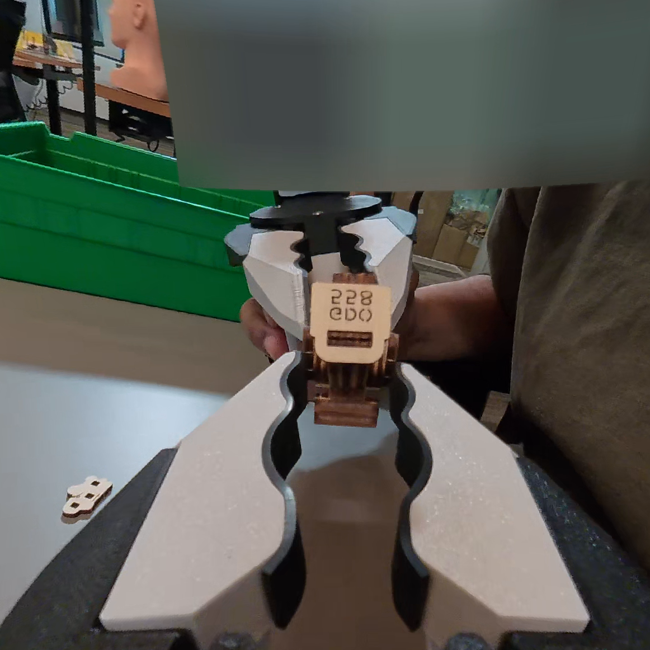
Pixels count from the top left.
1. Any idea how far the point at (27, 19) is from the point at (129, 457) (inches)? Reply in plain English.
Roughly 261.5 in.
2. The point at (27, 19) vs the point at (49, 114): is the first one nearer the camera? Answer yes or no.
no
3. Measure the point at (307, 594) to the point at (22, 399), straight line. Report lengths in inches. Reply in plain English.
I get 8.3 in.
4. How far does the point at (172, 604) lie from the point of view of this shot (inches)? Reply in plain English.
Around 2.4 in.
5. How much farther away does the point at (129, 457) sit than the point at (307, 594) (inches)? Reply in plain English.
Depth difference is 2.4 in.
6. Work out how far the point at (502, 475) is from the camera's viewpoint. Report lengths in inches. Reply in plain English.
I'd say 3.2 in.
